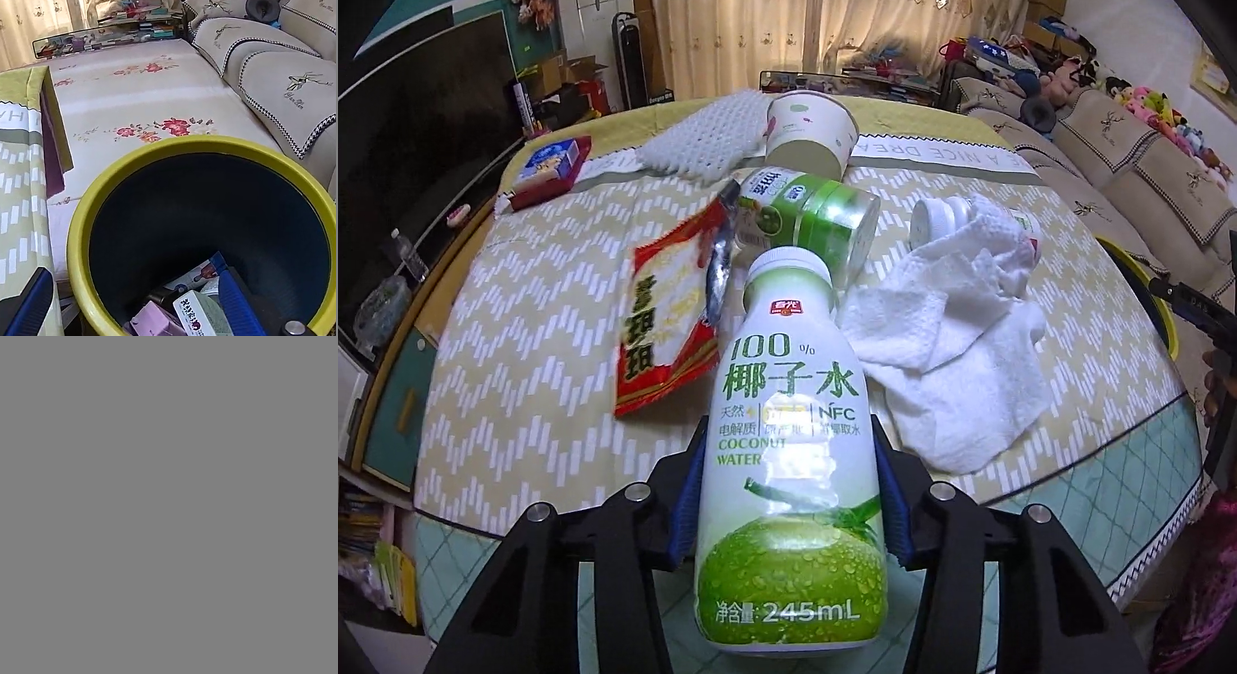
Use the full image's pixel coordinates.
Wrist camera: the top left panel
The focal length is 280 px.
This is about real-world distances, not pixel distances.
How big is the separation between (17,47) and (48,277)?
9.566 ft

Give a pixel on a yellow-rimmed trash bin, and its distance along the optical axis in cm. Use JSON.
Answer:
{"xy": [92, 231], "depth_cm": 22.2}

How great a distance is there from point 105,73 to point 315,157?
1386 millimetres

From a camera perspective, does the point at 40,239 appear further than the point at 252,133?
No

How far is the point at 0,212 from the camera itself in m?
0.159

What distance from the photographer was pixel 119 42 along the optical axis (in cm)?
216.2

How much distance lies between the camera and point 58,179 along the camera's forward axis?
555 mm

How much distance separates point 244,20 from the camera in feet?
5.093

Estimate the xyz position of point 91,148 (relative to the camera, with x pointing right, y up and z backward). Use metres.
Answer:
(-0.304, 0.083, -1.091)

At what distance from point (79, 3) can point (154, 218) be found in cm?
272.7

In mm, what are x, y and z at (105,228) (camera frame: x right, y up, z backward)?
(-58, -56, -250)

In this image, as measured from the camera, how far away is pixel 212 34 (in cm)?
153.4

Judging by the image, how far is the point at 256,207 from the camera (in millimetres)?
297

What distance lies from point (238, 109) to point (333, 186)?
680 millimetres

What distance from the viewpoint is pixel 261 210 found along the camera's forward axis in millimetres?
294

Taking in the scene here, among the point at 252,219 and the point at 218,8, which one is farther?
the point at 218,8

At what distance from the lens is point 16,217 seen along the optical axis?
15.8cm

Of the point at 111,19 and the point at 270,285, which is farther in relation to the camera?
the point at 111,19
